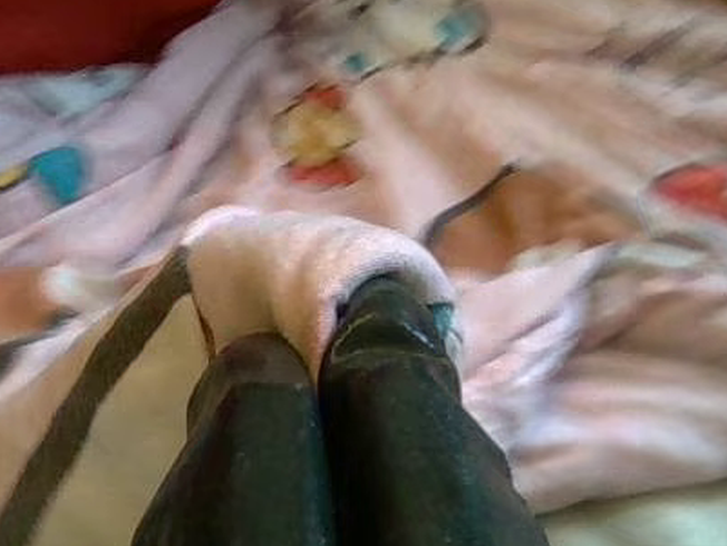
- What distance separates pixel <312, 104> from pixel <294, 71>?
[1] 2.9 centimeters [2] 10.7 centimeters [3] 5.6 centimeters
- [3] 5.6 centimeters
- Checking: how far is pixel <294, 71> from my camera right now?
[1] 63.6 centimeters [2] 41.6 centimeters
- [1] 63.6 centimeters
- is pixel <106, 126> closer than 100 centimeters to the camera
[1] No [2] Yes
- [2] Yes
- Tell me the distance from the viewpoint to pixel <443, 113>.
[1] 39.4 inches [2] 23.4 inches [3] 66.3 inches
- [2] 23.4 inches
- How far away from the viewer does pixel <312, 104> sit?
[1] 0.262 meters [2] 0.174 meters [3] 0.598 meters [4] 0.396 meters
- [3] 0.598 meters
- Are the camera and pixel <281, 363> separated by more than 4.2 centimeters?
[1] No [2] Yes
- [2] Yes
